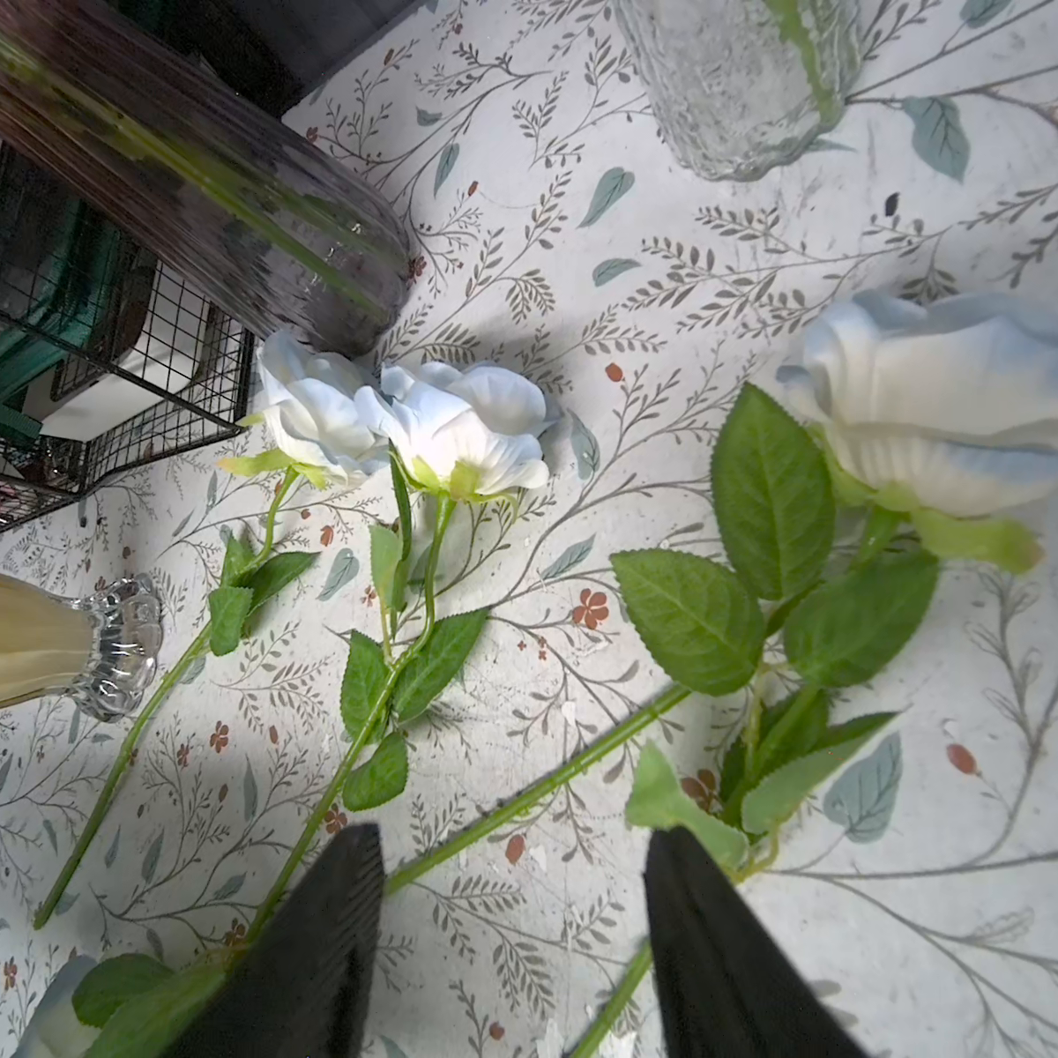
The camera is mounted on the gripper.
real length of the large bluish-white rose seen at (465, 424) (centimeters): 7
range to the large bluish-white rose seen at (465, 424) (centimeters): 23
